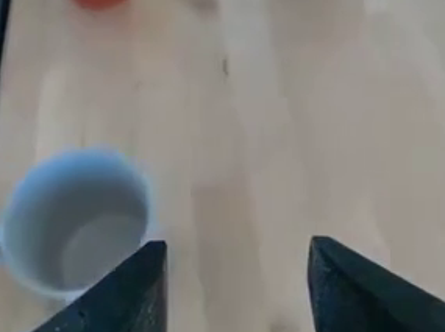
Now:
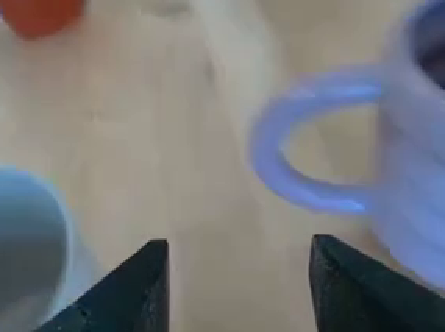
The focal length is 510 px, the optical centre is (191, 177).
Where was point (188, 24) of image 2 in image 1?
[212, 20]
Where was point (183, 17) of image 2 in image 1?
[209, 13]
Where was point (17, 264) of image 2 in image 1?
[100, 200]
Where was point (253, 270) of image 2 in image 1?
[240, 218]
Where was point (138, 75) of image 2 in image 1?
[173, 60]
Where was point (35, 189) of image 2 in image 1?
[127, 168]
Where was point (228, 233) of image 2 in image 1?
[227, 192]
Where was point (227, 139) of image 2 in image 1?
[233, 125]
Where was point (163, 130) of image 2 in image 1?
[189, 110]
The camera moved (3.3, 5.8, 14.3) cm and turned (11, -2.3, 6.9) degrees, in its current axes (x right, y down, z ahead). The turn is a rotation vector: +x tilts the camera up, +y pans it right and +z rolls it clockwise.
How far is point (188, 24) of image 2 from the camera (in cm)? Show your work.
In image 1: (212, 20)
Lens distortion: small
Without the rotation = (212, 20) rotated by (-11, 2.3, -6.9) degrees = (219, 119)
Parallax in y = 119 - 24 = 95 px
Pixels from centre = 119 - 177 = -58 px
Depth = (focal length * move down - pixels from centre * move ahead) / parallax = (510 * 5.8 - (-58) * 14.3) / 95 = (2958 - (-829.4)) / 95 = 3787.4 / 95 = 39.9 cm
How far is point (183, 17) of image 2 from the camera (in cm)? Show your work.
In image 1: (209, 13)
Lens distortion: small
Without the rotation = (209, 13) rotated by (-11, 2.3, -6.9) degrees = (215, 113)
Parallax in y = 113 - 17 = 96 px
Pixels from centre = 113 - 177 = -64 px
Depth = (focal length * move down - pixels from centre * move ahead) / parallax = (510 * 5.8 - (-64) * 14.3) / 96 = (2958 - (-915.2)) / 96 = 3873.2 / 96 = 40.3 cm
